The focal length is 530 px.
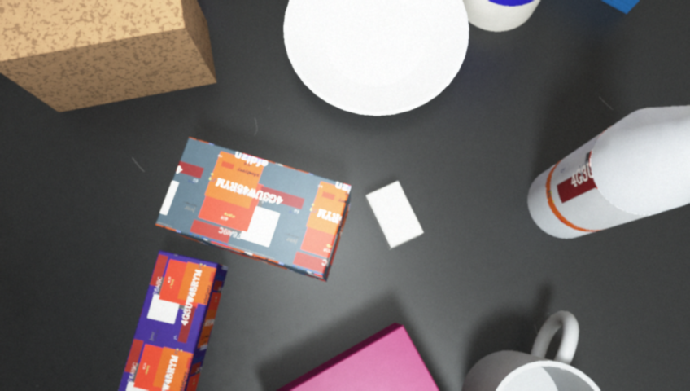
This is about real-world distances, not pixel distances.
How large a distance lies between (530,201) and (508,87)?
10.4 cm

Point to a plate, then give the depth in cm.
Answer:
(376,50), 46.2 cm

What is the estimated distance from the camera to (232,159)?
14.37 inches

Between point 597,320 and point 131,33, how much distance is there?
16.24 inches

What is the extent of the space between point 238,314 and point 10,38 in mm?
257

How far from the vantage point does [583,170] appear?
1.097 feet

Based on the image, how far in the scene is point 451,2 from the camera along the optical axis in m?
0.454

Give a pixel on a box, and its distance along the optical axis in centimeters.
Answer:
(256, 208), 35.8 centimeters

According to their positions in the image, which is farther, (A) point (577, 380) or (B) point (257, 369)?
(B) point (257, 369)

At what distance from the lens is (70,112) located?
0.455 meters

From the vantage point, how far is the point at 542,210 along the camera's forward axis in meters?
0.411

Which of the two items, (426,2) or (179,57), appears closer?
(179,57)

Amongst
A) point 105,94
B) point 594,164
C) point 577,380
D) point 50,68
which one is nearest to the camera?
point 594,164

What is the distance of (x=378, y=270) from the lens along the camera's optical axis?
0.426 meters

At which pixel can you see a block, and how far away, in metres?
(393, 215), 0.415 metres

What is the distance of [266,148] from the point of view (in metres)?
0.448

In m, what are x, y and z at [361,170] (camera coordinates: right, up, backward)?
(0.014, 0.021, -0.444)

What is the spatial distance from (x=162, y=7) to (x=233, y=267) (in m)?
0.203

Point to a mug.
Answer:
[537,378]

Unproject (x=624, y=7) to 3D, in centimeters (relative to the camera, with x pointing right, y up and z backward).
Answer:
(24.9, 16.7, -46.7)

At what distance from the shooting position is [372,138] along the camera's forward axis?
0.449 metres
